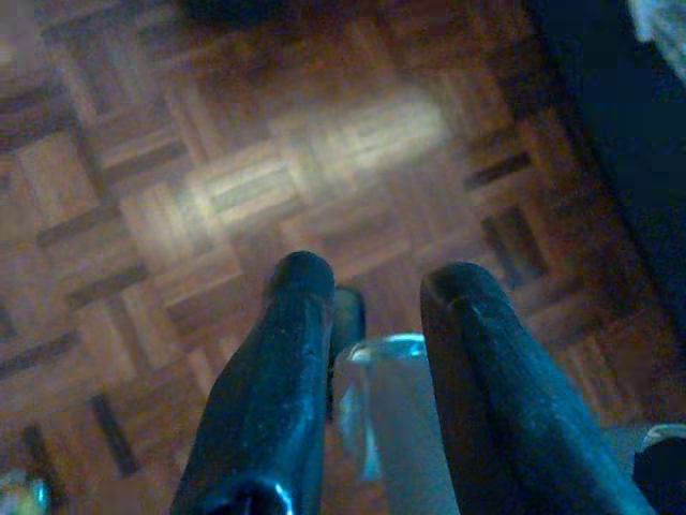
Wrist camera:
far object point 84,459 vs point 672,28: point 84,459
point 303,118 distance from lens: 0.68 m
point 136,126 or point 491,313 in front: point 491,313
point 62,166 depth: 0.64 m
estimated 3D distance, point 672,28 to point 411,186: 0.37 m
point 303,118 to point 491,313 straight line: 0.65 m
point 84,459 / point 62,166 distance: 0.43 m
